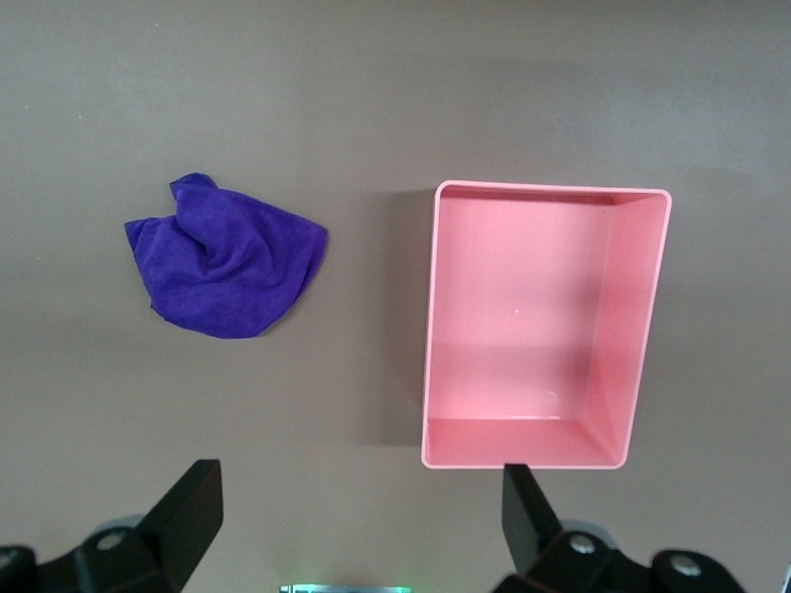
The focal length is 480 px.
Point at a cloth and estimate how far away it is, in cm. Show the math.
Location: (226, 264)
Opposite edges: (127, 222), (298, 297)
Size in the image = sqrt((298 - 127)^2 + (297 - 222)^2) = 187 px
Physical size: about 21.4 cm
Depth = focal length * physical size / size in the image = 480 * 21.4 / 187 = 54.9 cm
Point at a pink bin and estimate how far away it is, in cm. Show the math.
Location: (545, 271)
Opposite edges: (538, 468), (553, 186)
Size in the image = sqrt((553 - 538)^2 + (468 - 186)^2) = 282 px
Physical size: about 33.1 cm
Depth = focal length * physical size / size in the image = 480 * 33.1 / 282 = 56.3 cm
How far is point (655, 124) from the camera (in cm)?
55.6
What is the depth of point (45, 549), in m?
0.666
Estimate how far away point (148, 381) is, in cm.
61.2
